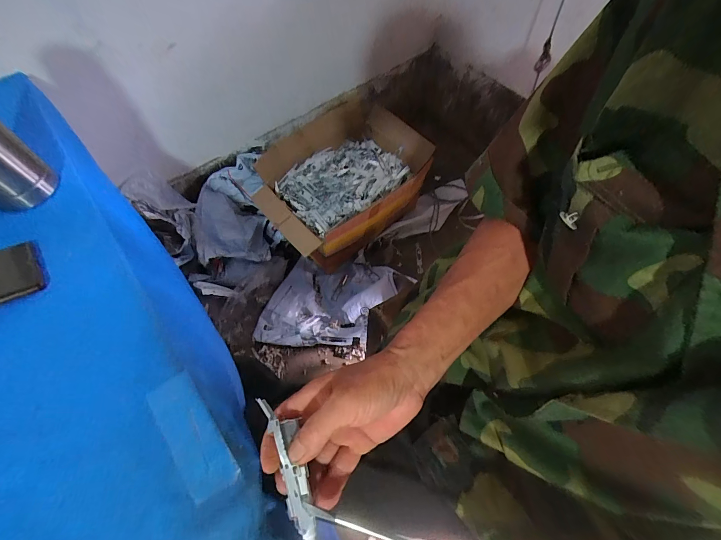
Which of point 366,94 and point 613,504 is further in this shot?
point 366,94

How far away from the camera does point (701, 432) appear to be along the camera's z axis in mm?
166

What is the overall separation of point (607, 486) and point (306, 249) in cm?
75.8

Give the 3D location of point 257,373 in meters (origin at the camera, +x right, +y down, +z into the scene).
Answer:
(-0.242, 0.242, 0.777)

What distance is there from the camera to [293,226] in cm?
93.0

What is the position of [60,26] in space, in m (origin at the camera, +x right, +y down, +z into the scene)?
(-0.524, -0.425, 0.579)

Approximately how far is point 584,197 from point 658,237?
47mm

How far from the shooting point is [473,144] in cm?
125.2

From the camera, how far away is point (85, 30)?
58.9 centimetres

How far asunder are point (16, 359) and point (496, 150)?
0.529 m

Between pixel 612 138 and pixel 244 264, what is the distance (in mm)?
914

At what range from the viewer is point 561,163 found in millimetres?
292

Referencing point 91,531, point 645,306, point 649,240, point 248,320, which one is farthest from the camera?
point 248,320

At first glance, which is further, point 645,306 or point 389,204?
point 389,204

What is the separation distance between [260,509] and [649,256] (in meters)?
0.335

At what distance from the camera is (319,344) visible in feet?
3.184

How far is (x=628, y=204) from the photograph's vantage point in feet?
0.637

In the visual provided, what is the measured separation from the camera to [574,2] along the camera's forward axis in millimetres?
787

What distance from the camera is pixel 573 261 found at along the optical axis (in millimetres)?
239

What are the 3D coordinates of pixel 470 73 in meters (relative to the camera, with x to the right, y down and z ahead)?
(0.377, -0.676, 1.142)

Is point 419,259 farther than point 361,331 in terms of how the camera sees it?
Yes

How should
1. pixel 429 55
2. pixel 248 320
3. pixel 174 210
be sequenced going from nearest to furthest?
pixel 174 210, pixel 248 320, pixel 429 55

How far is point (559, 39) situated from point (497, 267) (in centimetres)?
86.3
